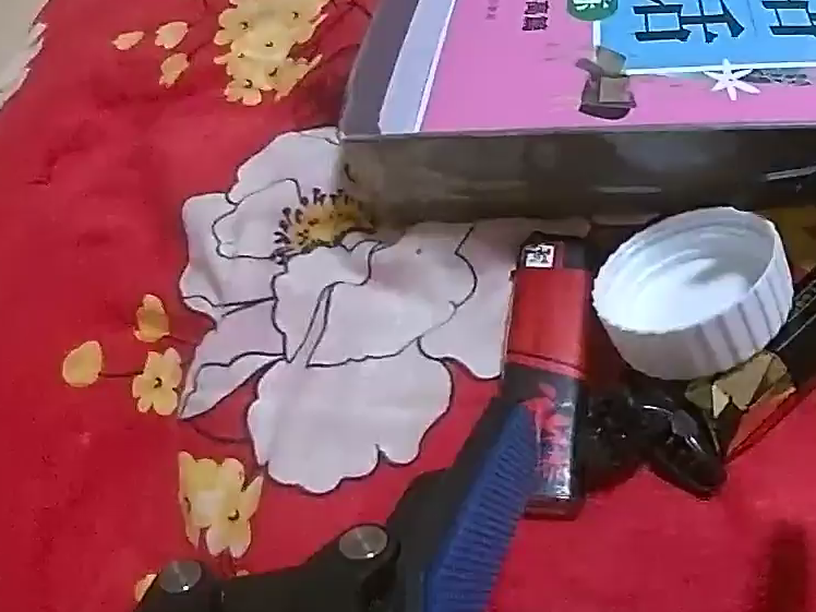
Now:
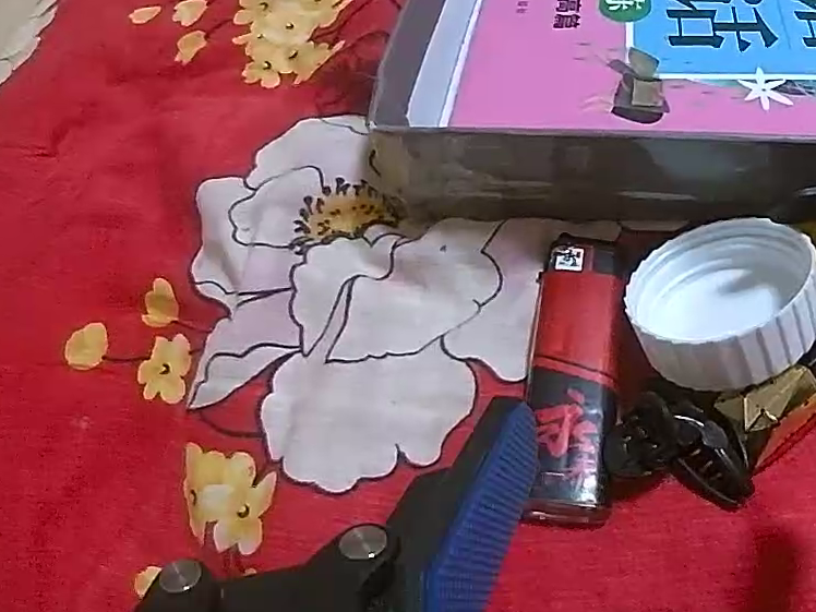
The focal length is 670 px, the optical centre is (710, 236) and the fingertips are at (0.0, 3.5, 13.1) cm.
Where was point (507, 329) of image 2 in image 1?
[482, 327]
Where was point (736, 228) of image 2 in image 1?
[703, 218]
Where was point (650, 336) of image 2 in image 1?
[617, 328]
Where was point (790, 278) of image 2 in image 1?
[755, 264]
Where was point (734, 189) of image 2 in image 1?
[701, 179]
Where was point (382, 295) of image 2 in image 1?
[360, 300]
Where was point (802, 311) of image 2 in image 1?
[765, 296]
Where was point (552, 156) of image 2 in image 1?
[522, 156]
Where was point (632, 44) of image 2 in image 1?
[599, 42]
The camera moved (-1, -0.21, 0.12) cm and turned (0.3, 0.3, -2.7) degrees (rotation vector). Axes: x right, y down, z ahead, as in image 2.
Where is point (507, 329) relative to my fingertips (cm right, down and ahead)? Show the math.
Same point in image 1: (482, 327)
Lens distortion: too large to triangulate
Estimated depth: about 17.3 cm
Right of the camera: about -5.5 cm
Down from the camera: about 2.5 cm
From the fingertips = (right, down, depth) - fingertips = (-5.5, 2.5, 17.3) - (0.0, 3.5, 13.1) = (-5.5, -1.0, 4.2) cm
If I closed now, would that point be between the fingertips? no
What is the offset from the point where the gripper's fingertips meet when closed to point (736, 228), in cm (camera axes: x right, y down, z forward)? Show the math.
Same point in image 1: (703, 218)
Lens distortion: small
Corrected for the turn = (703, 218) rotated by (-0.3, -0.3, 2.7) degrees = (700, 221)
Parallax in x = 700 - 736 = -36 px
Pixels from centre = 700 - 710 = -10 px
Depth = (focal length * move right - pixels from centre * move ahead) / parallax = (670 * (-1) - (-10) * 0.12) / (-36) = (-670 - (-1.2)) / (-36) = -668.8 / (-36) = 18.6 cm
Right of the camera = (x - centre x) * depth / focal length = (736 - 710) * 18.6 / 670 = 0.7 cm
Down from the camera = (y - centre y) * depth / focal length = (228 - 236) * 18.6 / 670 = -0.2 cm
From the fingertips = (right, down, depth) - fingertips = (0.7, -0.2, 18.6) - (0.0, 3.5, 13.1) = (0.7, -3.7, 5.5) cm
If I closed now, would that point be between the fingertips? no
